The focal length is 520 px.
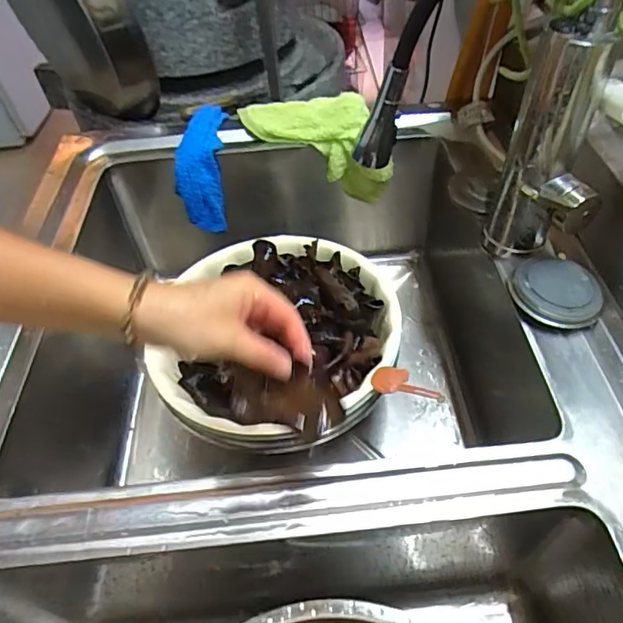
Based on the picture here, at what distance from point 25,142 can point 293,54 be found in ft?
5.481

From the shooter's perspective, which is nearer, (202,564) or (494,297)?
(202,564)

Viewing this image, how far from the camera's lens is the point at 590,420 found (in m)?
0.412

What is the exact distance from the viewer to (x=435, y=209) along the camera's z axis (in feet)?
2.523

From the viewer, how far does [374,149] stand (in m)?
0.673

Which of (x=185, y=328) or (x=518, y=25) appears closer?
(x=185, y=328)

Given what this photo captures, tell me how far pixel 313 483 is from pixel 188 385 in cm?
26.5

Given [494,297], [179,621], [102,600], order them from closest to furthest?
[102,600]
[179,621]
[494,297]

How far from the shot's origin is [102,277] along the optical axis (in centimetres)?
34.5

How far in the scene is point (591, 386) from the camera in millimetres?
433

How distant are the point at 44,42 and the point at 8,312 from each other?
986 mm

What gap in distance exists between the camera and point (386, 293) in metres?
0.627

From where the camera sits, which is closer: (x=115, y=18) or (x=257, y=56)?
(x=115, y=18)

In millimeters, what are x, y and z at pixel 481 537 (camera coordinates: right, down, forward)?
(139, 184, 426)

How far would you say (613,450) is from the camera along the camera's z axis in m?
0.391

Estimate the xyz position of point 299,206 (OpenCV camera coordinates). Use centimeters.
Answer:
(-1.7, -16.2, 80.3)

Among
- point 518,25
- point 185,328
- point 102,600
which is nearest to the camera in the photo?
point 185,328

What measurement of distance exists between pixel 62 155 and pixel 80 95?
53.9cm

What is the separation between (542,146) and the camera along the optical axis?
0.449 m

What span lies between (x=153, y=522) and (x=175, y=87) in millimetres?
929

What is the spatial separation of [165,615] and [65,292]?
35.3 centimetres

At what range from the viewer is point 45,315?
0.352 m

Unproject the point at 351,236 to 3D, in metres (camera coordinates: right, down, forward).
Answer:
(0.065, -0.121, 0.840)
